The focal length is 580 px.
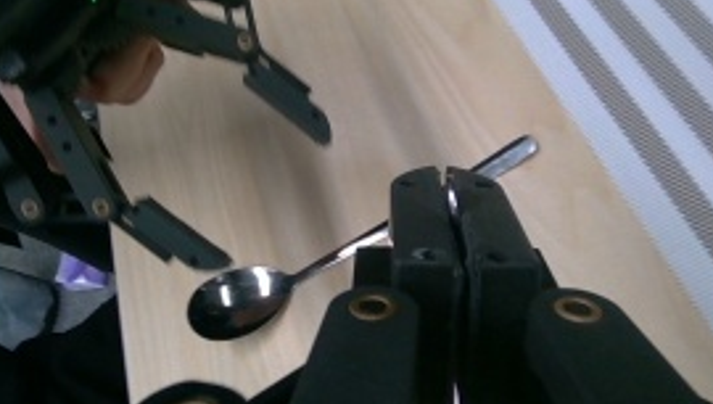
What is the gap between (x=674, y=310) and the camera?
0.212m

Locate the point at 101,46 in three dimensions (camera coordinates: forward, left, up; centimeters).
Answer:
(21.7, 9.6, 5.9)

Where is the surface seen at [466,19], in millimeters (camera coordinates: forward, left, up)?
(297, -58, 97)

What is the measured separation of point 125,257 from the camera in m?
0.350

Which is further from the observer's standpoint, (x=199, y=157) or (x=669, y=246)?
(x=199, y=157)

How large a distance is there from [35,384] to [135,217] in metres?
0.319

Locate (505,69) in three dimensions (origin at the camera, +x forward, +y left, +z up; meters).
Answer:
(0.276, -0.074, 0.065)

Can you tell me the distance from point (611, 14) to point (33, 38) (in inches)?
9.48

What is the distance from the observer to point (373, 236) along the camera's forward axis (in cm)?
27.9

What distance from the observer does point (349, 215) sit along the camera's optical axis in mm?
290

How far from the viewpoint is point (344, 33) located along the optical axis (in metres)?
0.331

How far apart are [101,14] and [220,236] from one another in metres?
0.146

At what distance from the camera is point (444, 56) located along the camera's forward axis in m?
0.295

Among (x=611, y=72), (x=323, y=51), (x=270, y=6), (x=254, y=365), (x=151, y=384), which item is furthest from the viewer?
(x=270, y=6)

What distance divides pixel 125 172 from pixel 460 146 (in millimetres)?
224

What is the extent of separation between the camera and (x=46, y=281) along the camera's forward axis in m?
1.469

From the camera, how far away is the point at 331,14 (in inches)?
13.43

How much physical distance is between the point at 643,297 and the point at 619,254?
18 mm

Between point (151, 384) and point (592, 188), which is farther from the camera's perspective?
point (151, 384)

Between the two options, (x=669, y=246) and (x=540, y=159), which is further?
(x=540, y=159)

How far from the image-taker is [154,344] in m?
0.319

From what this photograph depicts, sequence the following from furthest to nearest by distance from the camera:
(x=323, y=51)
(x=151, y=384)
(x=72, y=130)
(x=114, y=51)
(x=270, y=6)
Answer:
(x=270, y=6), (x=323, y=51), (x=151, y=384), (x=114, y=51), (x=72, y=130)

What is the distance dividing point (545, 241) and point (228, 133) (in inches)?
7.76
